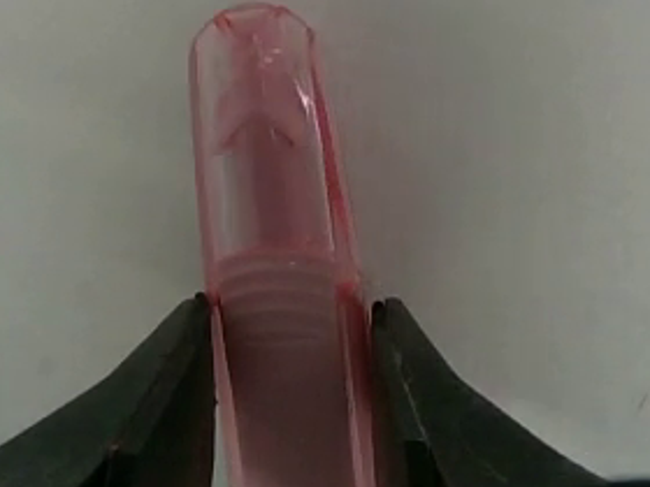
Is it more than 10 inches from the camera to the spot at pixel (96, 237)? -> No.
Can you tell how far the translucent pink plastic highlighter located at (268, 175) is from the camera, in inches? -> 5.7 inches from the camera.
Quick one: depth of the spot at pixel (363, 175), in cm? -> The spot at pixel (363, 175) sits about 15.4 centimeters away.
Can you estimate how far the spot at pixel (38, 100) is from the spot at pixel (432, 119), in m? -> approx 0.072 meters
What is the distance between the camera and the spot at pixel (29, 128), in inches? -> Around 6.6 inches.
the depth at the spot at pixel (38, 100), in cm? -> Maybe 16.7 centimeters.
